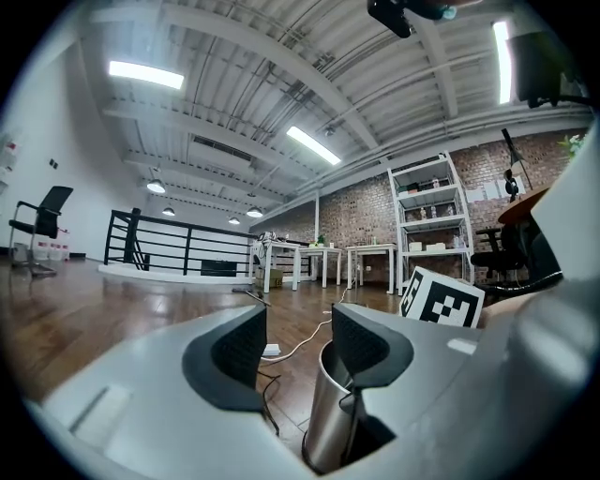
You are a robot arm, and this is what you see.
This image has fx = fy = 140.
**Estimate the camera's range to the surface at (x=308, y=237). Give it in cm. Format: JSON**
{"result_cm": 406.2}

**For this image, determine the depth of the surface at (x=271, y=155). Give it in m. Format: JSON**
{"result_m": 2.872}

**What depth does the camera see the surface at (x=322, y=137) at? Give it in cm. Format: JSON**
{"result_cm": 252.8}

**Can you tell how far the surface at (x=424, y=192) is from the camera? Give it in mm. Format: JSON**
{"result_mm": 1566}

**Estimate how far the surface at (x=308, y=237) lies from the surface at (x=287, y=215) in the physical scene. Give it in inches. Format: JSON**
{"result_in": 58.0}

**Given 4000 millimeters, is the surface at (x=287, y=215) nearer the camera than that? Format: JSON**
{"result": false}

